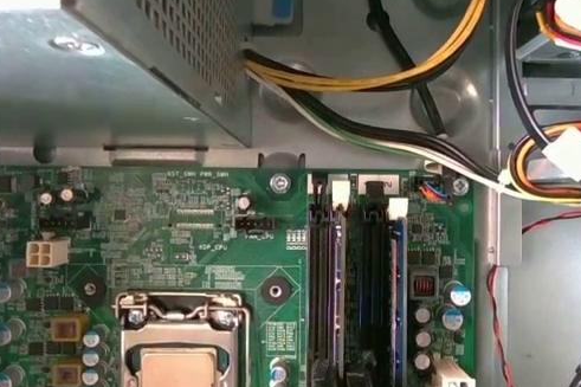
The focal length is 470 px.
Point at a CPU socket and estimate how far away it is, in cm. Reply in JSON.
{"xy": [186, 361], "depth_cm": 18.2}
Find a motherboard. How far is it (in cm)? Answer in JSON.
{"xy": [122, 307], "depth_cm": 18.5}
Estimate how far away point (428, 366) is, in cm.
17.8
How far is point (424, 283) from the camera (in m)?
0.183
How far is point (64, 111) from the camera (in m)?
0.115
